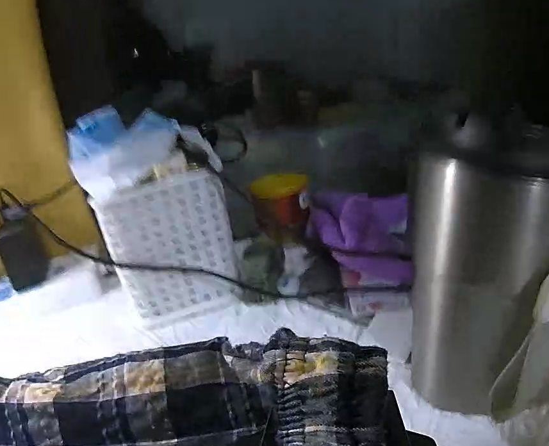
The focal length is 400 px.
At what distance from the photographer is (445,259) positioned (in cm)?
15.6

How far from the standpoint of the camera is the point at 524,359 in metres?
0.14

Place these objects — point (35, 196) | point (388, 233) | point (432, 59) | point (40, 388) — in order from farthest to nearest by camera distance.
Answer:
1. point (432, 59)
2. point (35, 196)
3. point (388, 233)
4. point (40, 388)

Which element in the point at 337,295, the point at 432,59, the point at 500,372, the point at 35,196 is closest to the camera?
the point at 500,372

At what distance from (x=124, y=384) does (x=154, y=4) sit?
1.068 ft

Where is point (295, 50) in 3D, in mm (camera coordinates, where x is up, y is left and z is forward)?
(169, -15, 360)

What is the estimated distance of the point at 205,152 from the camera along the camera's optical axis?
10.31 inches

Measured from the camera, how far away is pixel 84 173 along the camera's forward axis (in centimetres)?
25.3

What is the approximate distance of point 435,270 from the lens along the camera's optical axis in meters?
0.16

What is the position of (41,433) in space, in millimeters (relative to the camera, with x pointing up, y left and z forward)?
(-74, 95, 118)

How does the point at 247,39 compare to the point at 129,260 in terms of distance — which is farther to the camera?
the point at 247,39

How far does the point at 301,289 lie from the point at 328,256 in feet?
0.15

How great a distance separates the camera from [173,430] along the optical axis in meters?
0.11

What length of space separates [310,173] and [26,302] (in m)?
0.31

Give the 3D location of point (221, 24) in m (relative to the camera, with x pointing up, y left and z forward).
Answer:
(0.188, 0.055, 0.335)

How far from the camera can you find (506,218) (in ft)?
0.41

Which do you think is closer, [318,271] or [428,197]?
[428,197]

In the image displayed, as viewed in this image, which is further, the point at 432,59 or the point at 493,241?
the point at 432,59

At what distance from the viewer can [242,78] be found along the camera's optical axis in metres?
0.36

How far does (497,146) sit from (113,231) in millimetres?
236

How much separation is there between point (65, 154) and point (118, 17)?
0.429 ft

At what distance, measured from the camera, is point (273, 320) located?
0.29 meters

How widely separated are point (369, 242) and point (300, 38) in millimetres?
221
